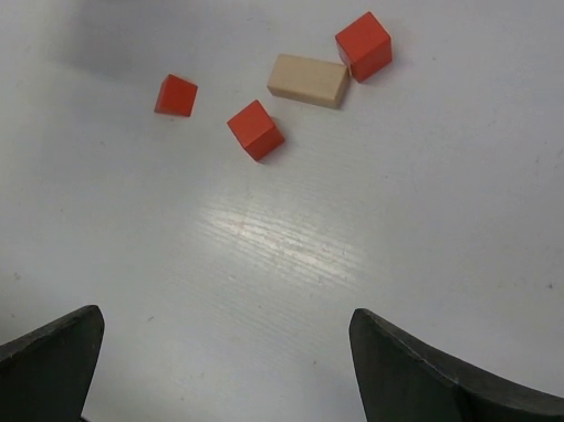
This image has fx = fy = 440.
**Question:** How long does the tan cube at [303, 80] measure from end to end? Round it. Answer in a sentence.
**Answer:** A ruler laid along the tan cube at [303, 80] would read about 6 cm.

